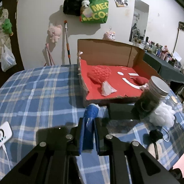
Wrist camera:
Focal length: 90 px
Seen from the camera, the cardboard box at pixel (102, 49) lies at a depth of 381 mm.
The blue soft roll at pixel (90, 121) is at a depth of 115 mm.
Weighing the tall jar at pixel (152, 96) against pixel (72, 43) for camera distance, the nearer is the tall jar at pixel (152, 96).
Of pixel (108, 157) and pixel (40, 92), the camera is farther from pixel (40, 92).
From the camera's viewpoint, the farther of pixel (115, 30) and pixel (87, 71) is pixel (115, 30).
